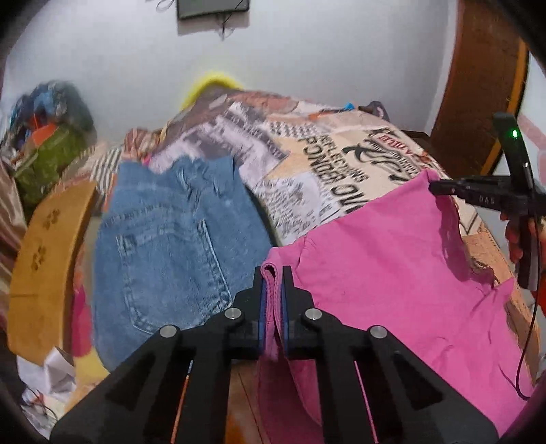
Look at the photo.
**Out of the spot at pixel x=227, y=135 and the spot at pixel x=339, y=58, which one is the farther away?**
The spot at pixel x=339, y=58

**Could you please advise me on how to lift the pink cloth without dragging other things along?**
Pinch a loose fold of it and lift slowly straight up, checking that nothing else comes with it.

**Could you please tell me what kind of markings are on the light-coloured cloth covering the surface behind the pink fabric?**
Dark printed lettering and patterns

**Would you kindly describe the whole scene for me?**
Several pieces of fabric are spread over a surface covered with a printed cloth, including a blue denim item and a bright pink cloth. A black gripper reaches in from the bottom, and another black device is visible at the right. There is a pale wall in the background and more clutter on the left.

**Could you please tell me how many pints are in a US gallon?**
Eight pints

